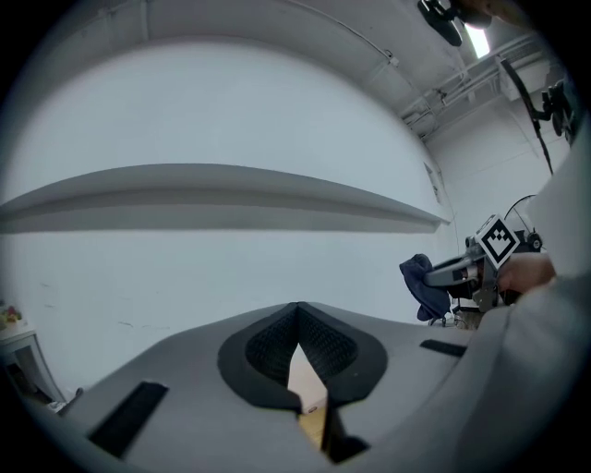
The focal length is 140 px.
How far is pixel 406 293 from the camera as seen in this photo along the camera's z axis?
86.4 centimetres

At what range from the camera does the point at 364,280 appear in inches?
27.18

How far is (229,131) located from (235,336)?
52.4 cm

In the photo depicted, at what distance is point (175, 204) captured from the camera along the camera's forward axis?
1.329 ft

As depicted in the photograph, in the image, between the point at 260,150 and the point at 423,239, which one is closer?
the point at 260,150

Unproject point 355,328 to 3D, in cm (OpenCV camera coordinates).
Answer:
(3.3, 5.2, 6.7)

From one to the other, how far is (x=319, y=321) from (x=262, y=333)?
0.117 feet

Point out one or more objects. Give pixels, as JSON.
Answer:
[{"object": "cloth", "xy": [422, 284]}]

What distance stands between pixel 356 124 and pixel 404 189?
20.50 inches

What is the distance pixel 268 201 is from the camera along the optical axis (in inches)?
21.57

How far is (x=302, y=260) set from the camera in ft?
1.859

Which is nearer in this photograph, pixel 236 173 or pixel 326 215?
pixel 236 173

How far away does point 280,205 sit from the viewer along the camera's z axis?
56.7 cm

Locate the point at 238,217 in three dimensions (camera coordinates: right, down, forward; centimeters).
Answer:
(-21.2, -7.3, 49.3)

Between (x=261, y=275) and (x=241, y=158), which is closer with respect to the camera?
(x=241, y=158)

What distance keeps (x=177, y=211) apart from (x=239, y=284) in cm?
34.6

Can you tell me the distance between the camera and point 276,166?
403 mm

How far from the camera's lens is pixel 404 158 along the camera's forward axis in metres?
0.939
